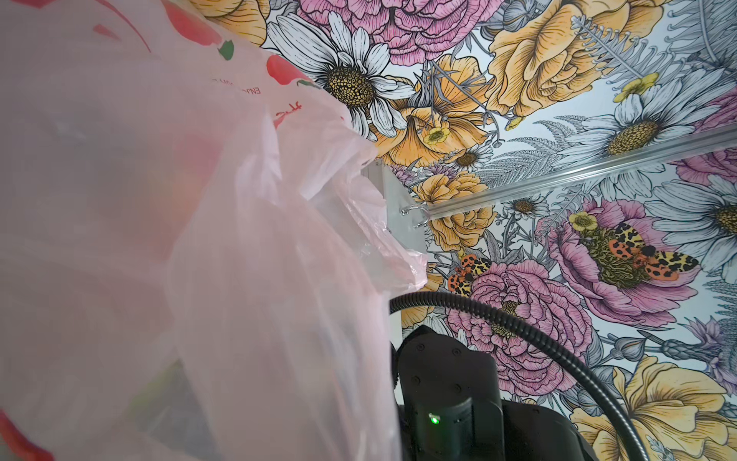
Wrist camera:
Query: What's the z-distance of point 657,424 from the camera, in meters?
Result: The depth is 0.558 meters.
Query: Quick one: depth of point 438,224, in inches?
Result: Estimated at 38.2 inches.
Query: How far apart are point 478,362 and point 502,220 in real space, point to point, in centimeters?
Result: Best guess: 79.0 centimeters.
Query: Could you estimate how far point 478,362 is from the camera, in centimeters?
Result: That's 18.3 centimeters.
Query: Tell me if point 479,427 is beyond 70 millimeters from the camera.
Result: yes
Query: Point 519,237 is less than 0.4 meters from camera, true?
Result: no
